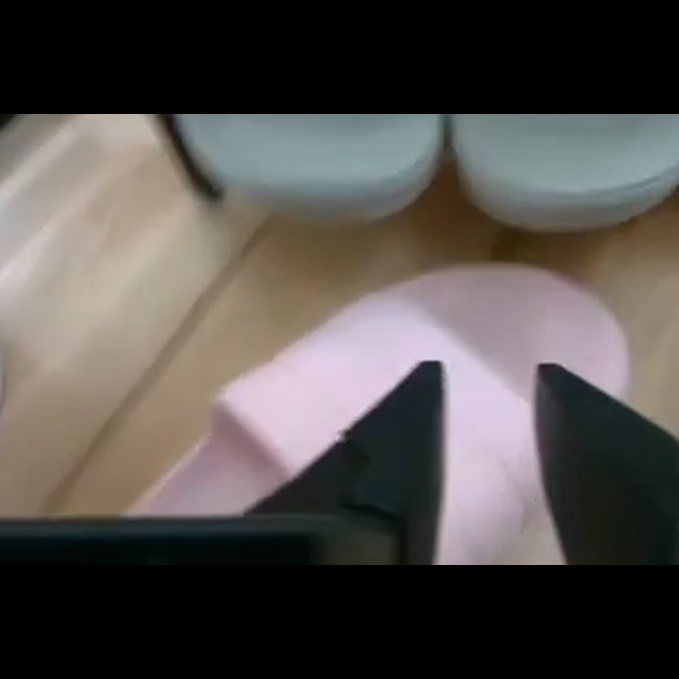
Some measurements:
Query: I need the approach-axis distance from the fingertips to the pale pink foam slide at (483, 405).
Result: about 7.2 cm
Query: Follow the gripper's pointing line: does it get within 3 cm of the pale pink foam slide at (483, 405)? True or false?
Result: false
